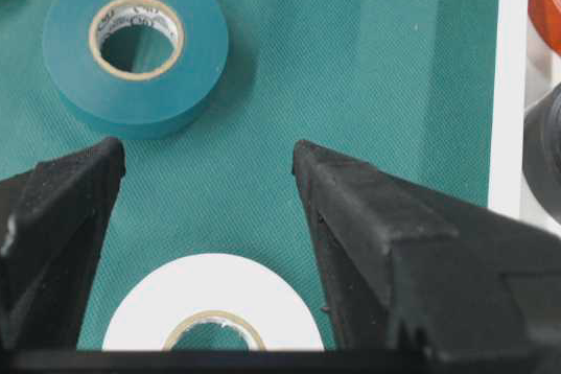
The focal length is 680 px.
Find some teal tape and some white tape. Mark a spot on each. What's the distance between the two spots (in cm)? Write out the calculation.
Teal tape: at (125, 104), depth ≈ 25.2 cm
White tape: at (230, 290), depth ≈ 23.2 cm
Offset across the image ≈ 7.5 cm
Depth offset = 25.2 - 23.2 = 2.0 cm
Total distance = √(offset across the image² + depth offset²) = √(7.5² + 2.0²) = 7.8 cm
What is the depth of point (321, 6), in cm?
29.6
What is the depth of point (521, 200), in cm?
26.8
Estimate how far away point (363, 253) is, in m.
0.106
